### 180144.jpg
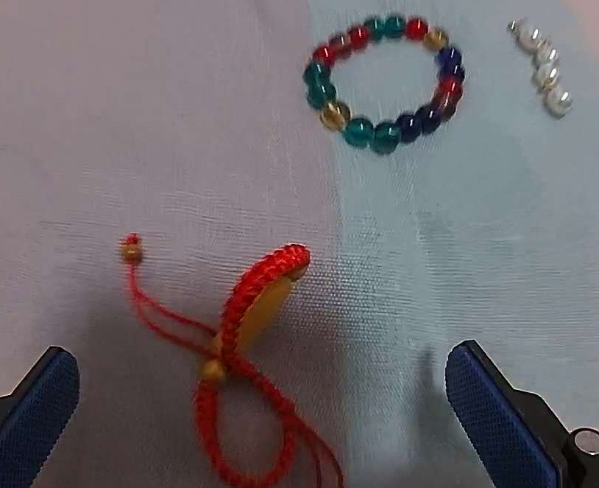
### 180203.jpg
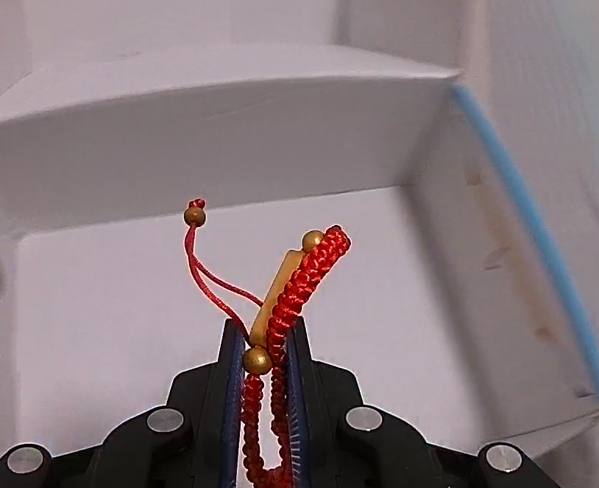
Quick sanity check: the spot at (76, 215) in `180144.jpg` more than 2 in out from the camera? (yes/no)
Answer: yes
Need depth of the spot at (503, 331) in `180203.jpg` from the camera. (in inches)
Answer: 10.6 in
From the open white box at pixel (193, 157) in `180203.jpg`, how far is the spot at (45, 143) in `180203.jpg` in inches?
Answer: 3.8 in
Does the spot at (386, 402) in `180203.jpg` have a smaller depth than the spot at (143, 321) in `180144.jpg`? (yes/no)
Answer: no
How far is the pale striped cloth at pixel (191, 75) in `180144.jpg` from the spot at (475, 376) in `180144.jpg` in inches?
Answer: 5.2 in
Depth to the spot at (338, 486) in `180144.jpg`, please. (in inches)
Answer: 4.7 in
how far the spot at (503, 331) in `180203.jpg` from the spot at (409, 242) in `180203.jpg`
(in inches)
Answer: 4.3 in
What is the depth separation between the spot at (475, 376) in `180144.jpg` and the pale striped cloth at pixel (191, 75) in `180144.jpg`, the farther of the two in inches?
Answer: 2.2 in
